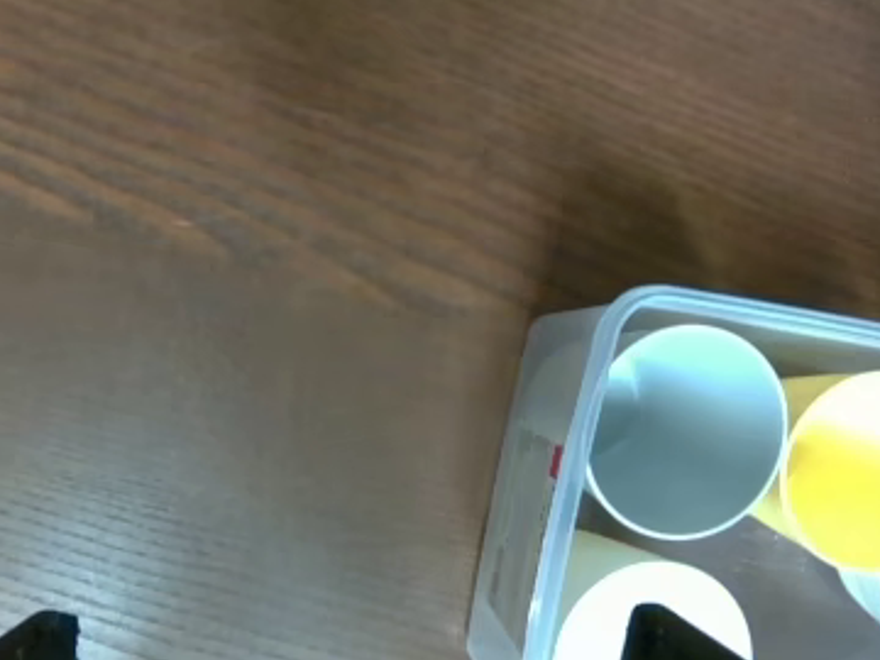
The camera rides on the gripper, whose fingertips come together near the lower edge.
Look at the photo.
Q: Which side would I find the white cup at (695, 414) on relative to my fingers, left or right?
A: right
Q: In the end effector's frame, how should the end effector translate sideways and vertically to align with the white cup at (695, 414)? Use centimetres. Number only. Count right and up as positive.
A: 14.8, -8.7
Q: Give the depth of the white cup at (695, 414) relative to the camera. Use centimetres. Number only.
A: 32.3
